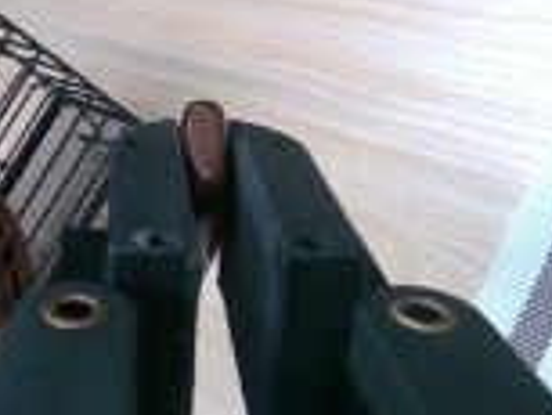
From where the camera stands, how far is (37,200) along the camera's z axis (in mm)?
438

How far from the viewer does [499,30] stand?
315 millimetres

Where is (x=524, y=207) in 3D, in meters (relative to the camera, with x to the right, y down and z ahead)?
(0.080, -0.001, 0.281)

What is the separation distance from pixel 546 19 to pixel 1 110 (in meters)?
0.338

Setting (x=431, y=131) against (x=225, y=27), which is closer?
(x=431, y=131)

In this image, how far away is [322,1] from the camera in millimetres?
376

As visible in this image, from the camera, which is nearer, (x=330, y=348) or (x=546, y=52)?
(x=330, y=348)

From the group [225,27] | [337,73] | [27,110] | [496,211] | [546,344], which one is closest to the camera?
[546,344]

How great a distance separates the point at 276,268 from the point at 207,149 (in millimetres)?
32

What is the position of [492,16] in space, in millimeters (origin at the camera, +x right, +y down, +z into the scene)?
(82, -75, 320)

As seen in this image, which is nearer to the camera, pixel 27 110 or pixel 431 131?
pixel 431 131

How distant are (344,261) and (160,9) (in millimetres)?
400

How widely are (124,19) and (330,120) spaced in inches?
7.33

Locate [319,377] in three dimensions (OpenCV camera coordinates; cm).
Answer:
(0.4, 1.6, 7.8)

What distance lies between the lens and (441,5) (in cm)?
33.6

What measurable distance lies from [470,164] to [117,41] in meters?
0.245

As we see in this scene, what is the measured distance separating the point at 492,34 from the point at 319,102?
75 mm

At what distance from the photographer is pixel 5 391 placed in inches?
2.25

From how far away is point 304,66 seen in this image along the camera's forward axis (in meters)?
0.365

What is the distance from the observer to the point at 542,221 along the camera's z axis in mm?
275

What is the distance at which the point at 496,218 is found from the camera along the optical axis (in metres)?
0.286

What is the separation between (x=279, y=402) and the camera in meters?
0.079

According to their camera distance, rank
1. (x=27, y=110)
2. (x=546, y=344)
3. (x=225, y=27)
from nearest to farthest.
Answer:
(x=546, y=344)
(x=225, y=27)
(x=27, y=110)
